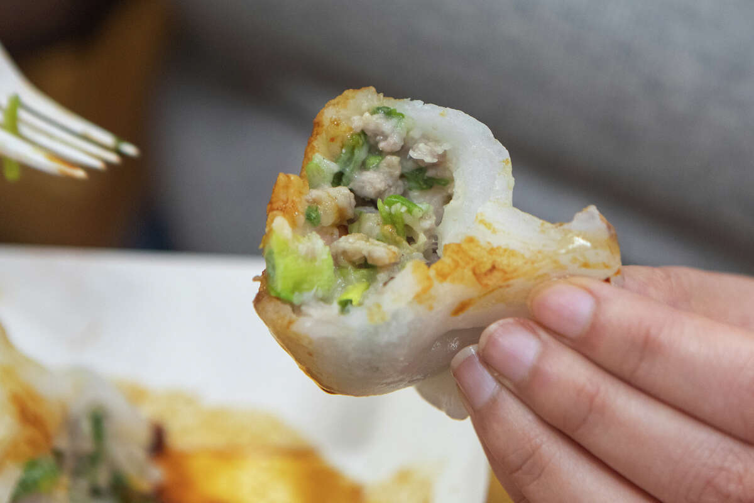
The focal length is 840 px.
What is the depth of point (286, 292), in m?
0.156
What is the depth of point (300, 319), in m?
0.157
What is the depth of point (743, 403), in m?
0.157
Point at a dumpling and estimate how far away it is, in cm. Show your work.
Location: (404, 248)
Opposite edges: (257, 295), (595, 208)
Apparent span = √((595 - 257)² + (295 - 208)²) = 349 px
Actual span ≈ 6.8 cm
Depth = focal length × actual span / apparent span = 840 × 6.8 / 349 = 16.4 cm
